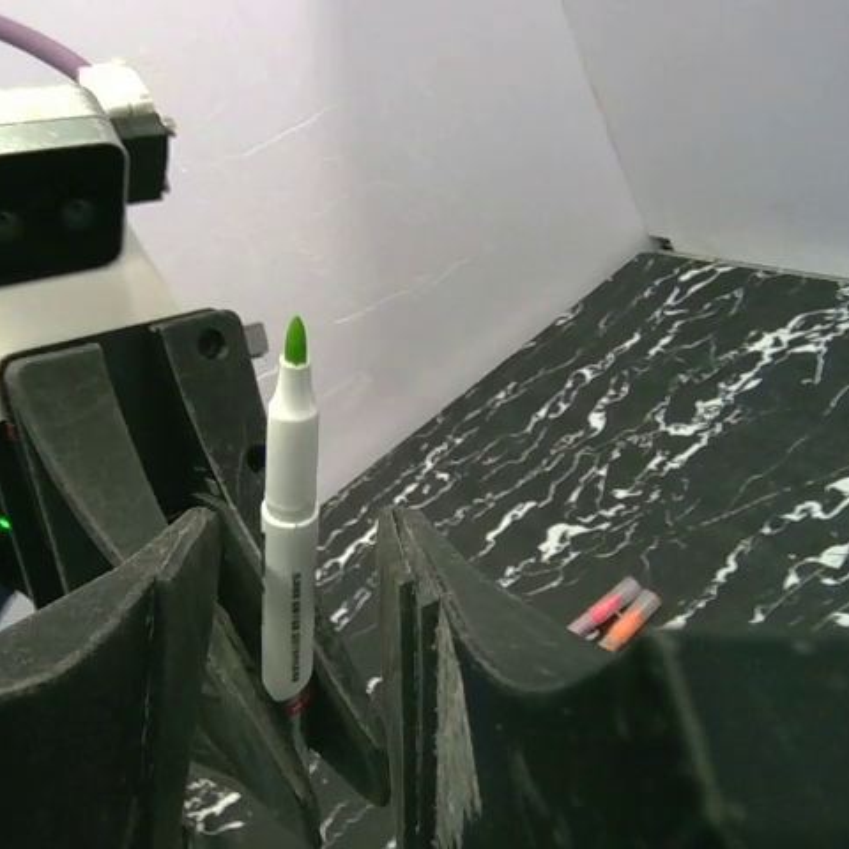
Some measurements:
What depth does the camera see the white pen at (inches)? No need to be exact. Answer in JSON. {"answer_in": 6}
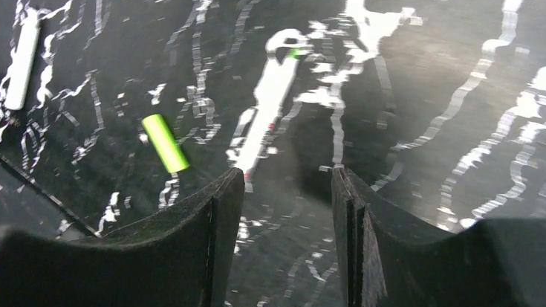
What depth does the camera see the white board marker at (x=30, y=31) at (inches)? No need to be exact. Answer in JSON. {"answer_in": 9}
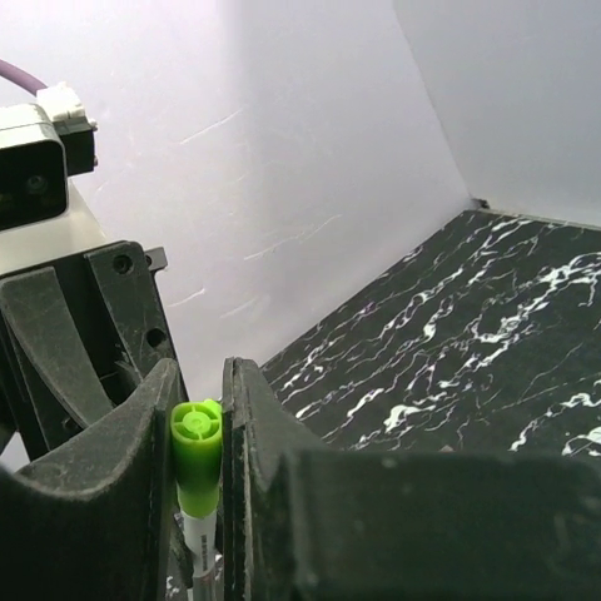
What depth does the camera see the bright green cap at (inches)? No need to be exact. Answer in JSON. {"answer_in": 5}
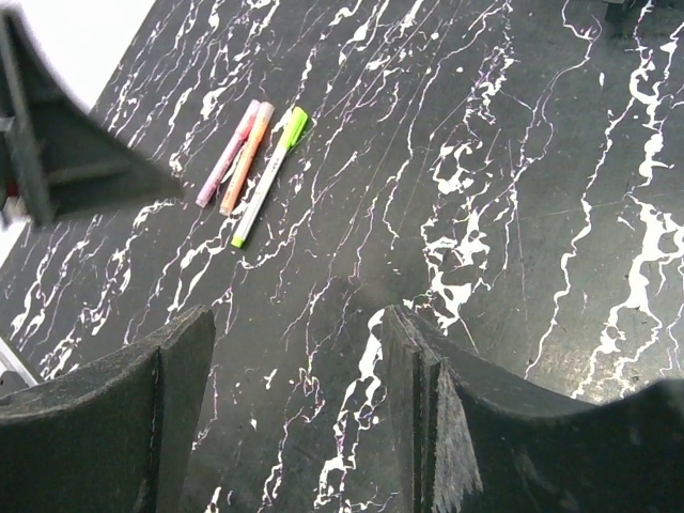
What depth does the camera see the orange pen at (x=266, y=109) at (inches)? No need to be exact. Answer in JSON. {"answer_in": 18}
